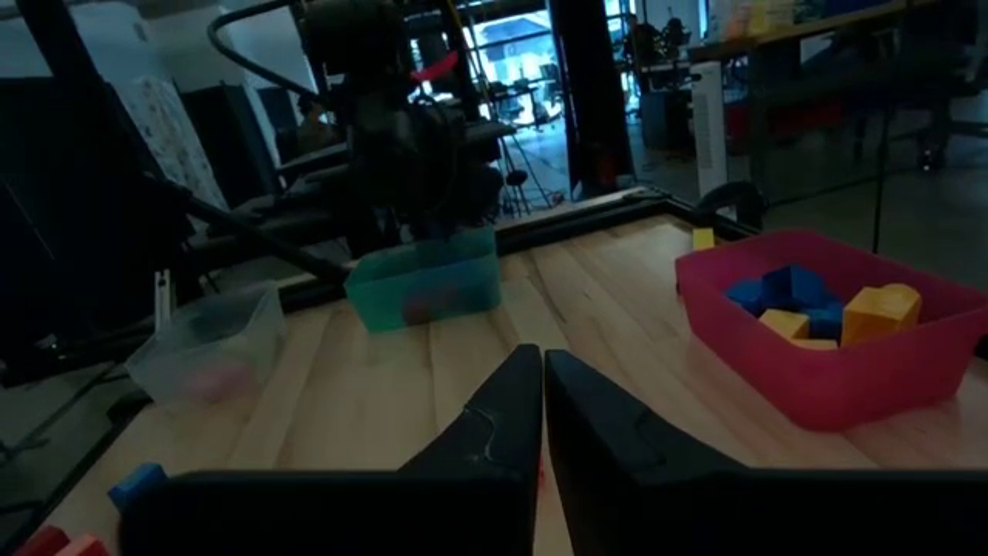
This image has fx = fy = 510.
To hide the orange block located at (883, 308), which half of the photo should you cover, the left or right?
right
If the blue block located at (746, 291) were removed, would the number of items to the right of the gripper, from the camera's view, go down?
yes
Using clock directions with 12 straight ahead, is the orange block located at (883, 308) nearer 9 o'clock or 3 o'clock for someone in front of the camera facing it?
9 o'clock
